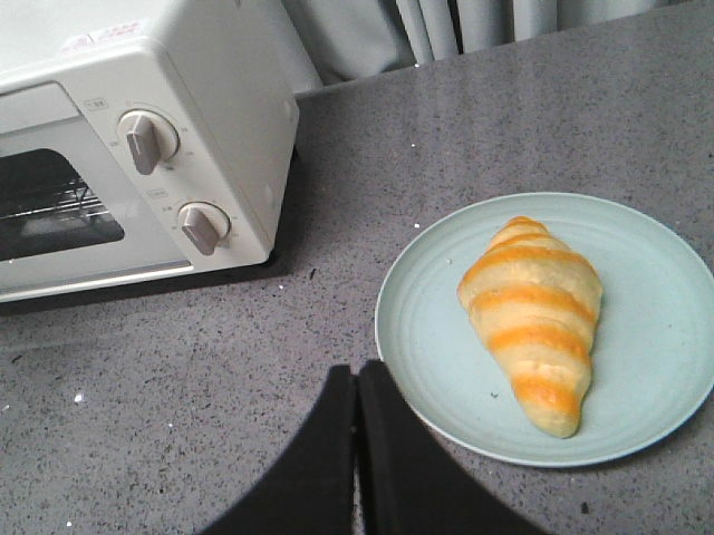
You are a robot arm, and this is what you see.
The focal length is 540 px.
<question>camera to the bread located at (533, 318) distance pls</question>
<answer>12.2 in</answer>
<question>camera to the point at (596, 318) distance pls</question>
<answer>12.7 in</answer>
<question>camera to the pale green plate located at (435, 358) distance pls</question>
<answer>13.9 in</answer>
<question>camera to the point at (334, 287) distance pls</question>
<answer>16.8 in</answer>
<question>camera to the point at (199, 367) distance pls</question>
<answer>16.0 in</answer>
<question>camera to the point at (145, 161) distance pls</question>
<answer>13.0 in</answer>
